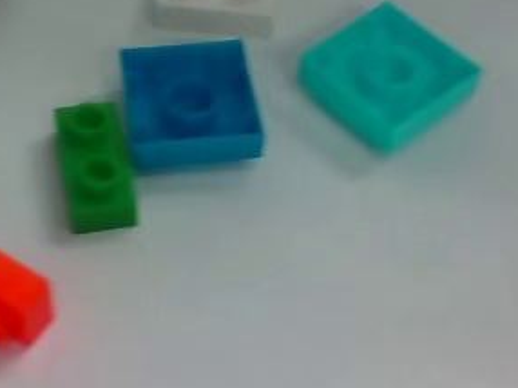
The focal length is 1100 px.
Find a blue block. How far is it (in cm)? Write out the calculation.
Location: (191, 102)
Endpoints: (125, 112), (256, 96)
Size in pixels = √((256 − 125)² + (112 − 96)²) = 132 px
True size ≈ 3.2 cm
Depth = focal length × true size / size in pixels = 1100 × 3.2 / 132 = 26.7 cm
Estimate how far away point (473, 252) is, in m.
0.250
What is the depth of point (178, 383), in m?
0.231
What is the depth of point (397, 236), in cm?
25.3
